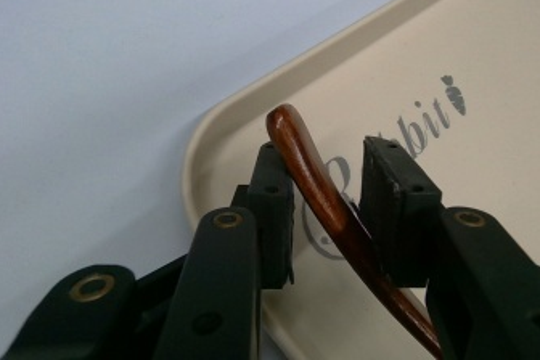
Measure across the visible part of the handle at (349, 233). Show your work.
Real span ≈ 6.9 cm
Opposite edges: (273, 111), (417, 340)
Span in the image = sqrt((417 - 273)^2 + (340 - 111)^2) = 271 px
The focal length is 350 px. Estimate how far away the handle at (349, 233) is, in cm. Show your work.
Distance from the camera = focal length * real span / span in the image = 350 * 6.9 / 271 = 8.9 cm
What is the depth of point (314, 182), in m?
0.088
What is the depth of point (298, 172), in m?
0.088
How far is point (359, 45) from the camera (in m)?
0.146
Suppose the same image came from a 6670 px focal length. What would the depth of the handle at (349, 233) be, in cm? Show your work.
Distance from the camera = focal length * real span / span in the image = 6670 * 6.9 / 271 = 169.8 cm
